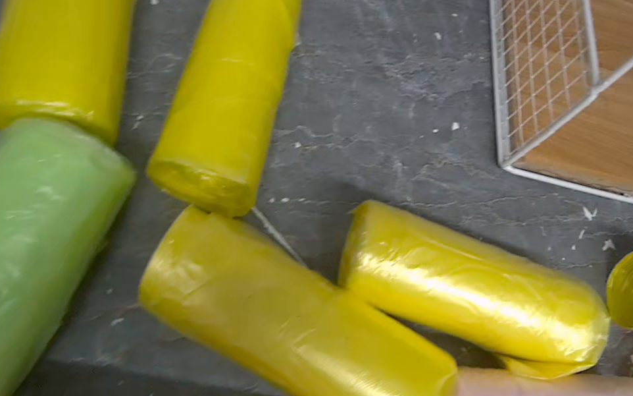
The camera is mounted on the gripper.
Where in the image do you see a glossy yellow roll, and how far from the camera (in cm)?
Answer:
[298, 332], 18.1cm
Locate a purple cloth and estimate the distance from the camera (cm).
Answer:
no purple cloth visible
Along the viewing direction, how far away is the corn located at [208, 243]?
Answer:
corn not found
